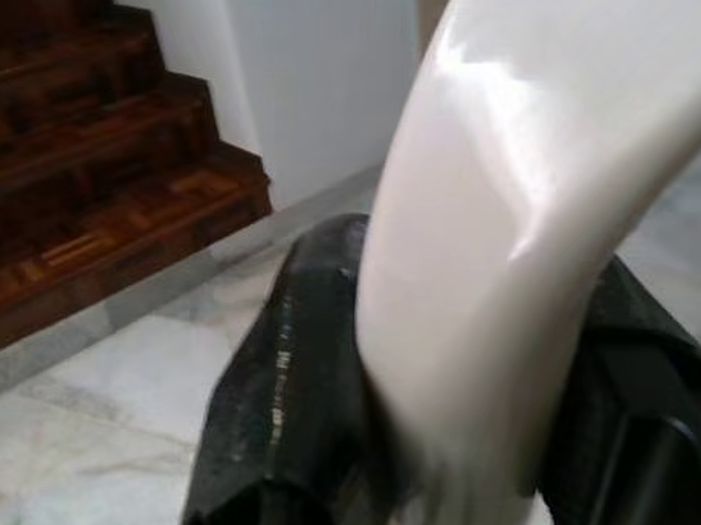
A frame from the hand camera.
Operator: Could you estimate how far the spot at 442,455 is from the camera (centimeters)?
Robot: About 6.1cm from the camera.
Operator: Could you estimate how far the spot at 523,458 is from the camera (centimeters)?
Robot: About 6.3cm from the camera.
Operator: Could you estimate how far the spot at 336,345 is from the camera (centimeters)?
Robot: About 6.0cm from the camera.
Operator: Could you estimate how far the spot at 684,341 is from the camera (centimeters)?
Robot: About 6.4cm from the camera.
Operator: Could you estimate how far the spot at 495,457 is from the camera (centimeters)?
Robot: About 6.1cm from the camera.
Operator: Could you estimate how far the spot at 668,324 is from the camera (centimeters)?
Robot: About 6.5cm from the camera.
